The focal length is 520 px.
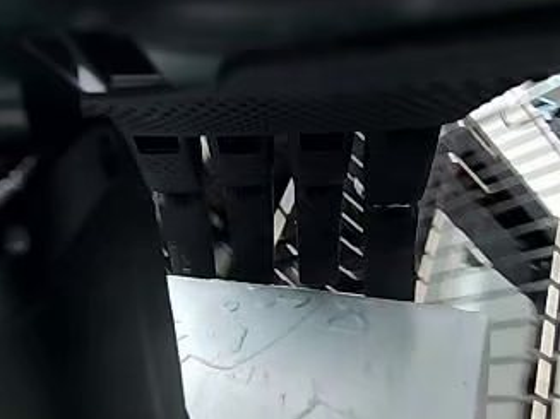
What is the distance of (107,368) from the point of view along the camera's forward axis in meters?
0.055

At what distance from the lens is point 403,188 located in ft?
0.353

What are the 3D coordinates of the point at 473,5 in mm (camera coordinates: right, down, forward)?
(18, -19, 50)

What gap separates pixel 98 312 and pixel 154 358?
0.044 feet

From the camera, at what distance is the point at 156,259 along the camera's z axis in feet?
0.220

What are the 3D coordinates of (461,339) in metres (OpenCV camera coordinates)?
(0.038, 0.027, 0.107)

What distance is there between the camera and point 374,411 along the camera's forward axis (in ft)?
0.324

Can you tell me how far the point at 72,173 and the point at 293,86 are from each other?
28mm

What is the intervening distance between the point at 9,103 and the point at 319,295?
0.081 meters

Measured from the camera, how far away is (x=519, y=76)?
6.1 cm

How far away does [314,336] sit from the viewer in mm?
110

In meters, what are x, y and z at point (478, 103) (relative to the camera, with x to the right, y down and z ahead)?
(0.027, -0.014, 0.072)

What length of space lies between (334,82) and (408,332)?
6.4 cm

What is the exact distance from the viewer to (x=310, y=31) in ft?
0.176

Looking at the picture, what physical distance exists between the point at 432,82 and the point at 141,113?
0.042 m

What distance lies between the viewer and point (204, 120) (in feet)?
0.274

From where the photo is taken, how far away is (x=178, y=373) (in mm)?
72

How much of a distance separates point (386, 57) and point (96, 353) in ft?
0.144
